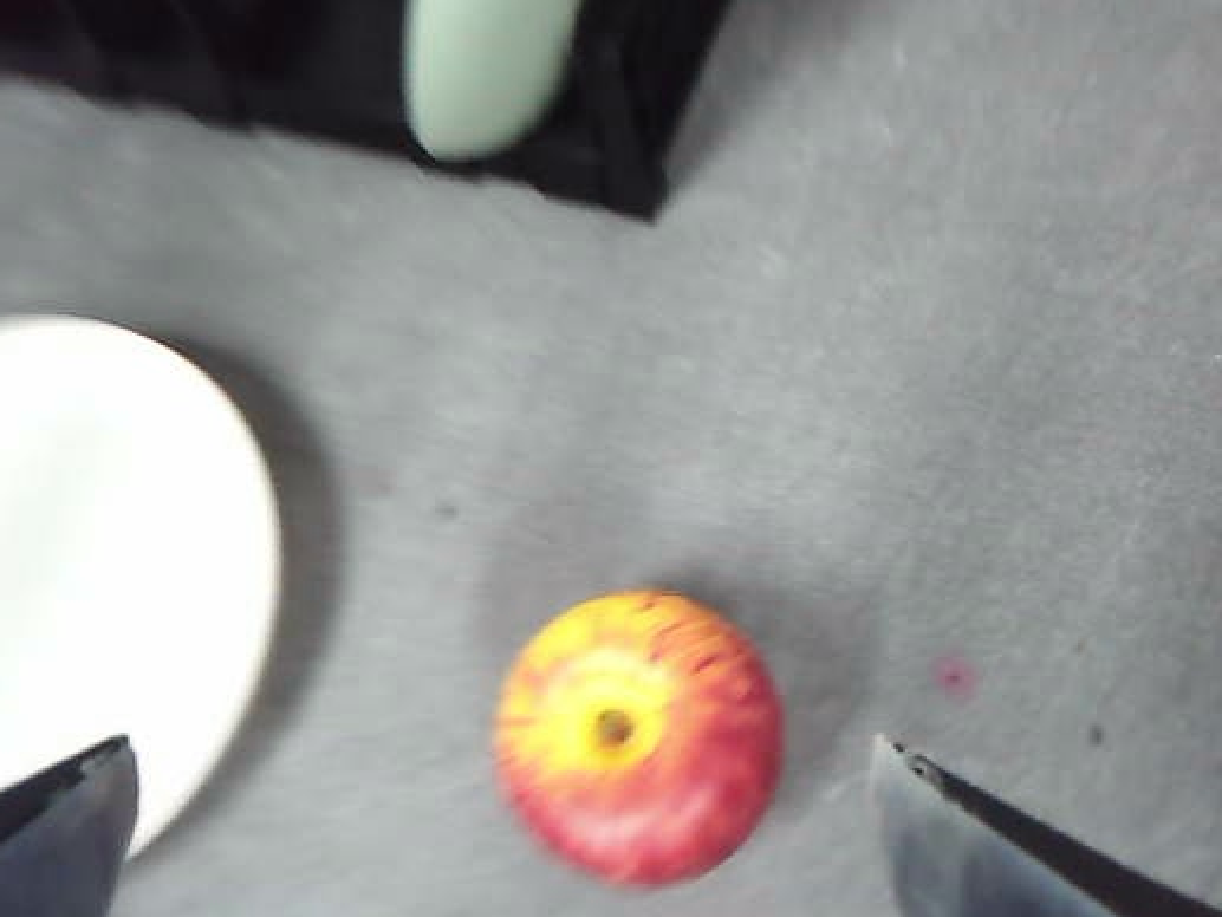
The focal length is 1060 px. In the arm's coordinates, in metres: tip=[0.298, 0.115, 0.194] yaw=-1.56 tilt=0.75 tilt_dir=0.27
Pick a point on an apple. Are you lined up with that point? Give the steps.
Apple: at (639, 733)
Where the gripper would land if it went straight down: (644, 851)
Error right in the image: about -0.001 m
Error up in the image: about 0.027 m
Image right, in the arm's axes = (cos(yaw), sin(yaw)) = (cos(-1.56), sin(-1.56)) = (0.011, -1.000)
Image up, in the arm's axes = (-sin(yaw), cos(yaw)) = (1.000, 0.011)
Move = error right * image right + error up * image up = -0.001 * (0.011, -1.000) + 0.027 * (1.000, 0.011) = (0.027, 0.001) m
Goal = tip + move = (0.298, 0.115) + (0.027, 0.001) = (0.325, 0.116) m
Distance to move = sqrt(0.027^2 + 0.001^2) = 0.027 m
Lined up (within 0.02 m)? 0.027 >= 0.02, so no
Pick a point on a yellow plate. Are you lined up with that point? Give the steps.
Yellow plate: at (3, 573)
Where the gripper would land if it went straight down: (644, 851)
Error right in the image: about -0.229 m
Error up in the image: about 0.100 m
Image right, in the arm's axes = (cos(yaw), sin(yaw)) = (cos(-1.56), sin(-1.56)) = (0.011, -1.000)
Image up, in the arm's axes = (-sin(yaw), cos(yaw)) = (1.000, 0.011)
Move = error right * image right + error up * image up = -0.229 * (0.011, -1.000) + 0.100 * (1.000, 0.011) = (0.097, 0.230) m
Goal = tip + move = (0.298, 0.115) + (0.097, 0.230) = (0.395, 0.345) m
Distance to move = sqrt(0.097^2 + 0.230^2) = 0.250 m
Lined up (within 0.02 m)? 0.250 >= 0.02, so no
